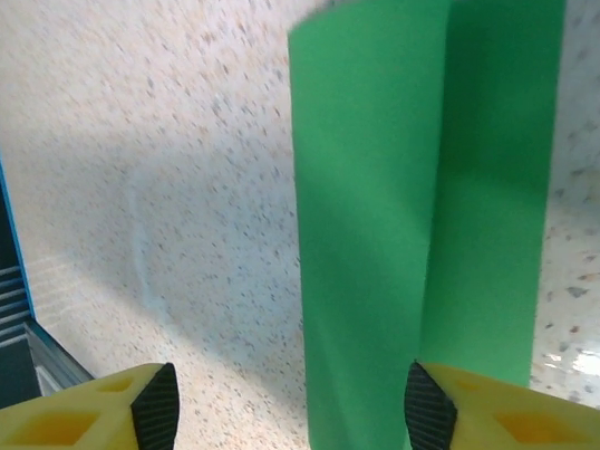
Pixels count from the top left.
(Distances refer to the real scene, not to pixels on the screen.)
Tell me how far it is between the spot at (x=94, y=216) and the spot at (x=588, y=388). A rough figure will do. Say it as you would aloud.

Fourteen inches

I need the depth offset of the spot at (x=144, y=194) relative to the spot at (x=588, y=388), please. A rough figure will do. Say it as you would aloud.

Six inches

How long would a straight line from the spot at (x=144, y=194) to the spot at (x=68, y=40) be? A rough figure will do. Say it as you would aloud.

Five inches

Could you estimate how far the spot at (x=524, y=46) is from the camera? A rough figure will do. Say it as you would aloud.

Five inches

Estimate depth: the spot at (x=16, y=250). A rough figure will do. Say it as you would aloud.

Twenty-five inches

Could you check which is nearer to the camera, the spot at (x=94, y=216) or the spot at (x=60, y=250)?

The spot at (x=94, y=216)

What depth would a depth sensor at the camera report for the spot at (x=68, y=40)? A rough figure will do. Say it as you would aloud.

Thirteen inches

